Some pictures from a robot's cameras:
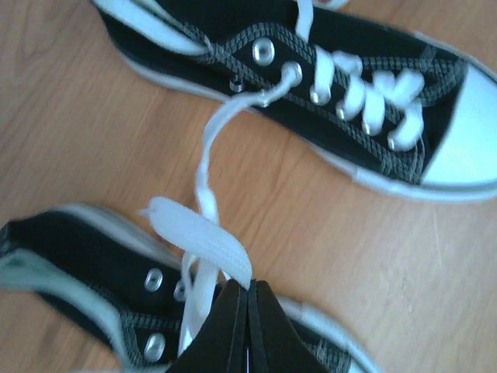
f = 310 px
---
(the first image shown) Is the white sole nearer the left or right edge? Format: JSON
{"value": "left"}

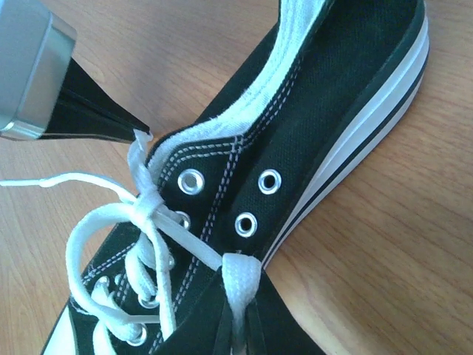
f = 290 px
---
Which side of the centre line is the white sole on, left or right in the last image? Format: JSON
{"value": "right"}

